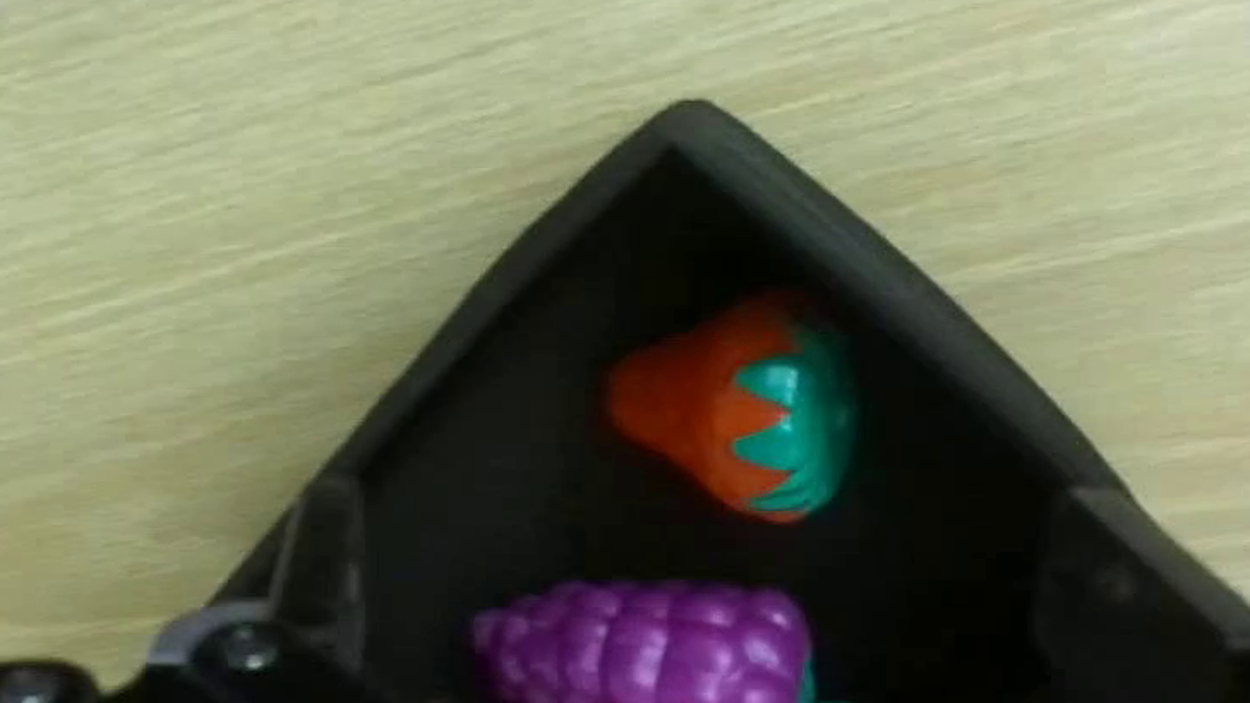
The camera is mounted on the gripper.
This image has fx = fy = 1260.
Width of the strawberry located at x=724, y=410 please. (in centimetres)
Approx. 4.1 centimetres.

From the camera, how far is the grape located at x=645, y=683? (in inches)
Approx. 10.3 inches.

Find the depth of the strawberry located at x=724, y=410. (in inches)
Approx. 9.7 inches.

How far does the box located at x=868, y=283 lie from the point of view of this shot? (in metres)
Approx. 0.231 metres.

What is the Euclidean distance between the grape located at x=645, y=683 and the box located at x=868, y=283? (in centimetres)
Approx. 9.3 centimetres.

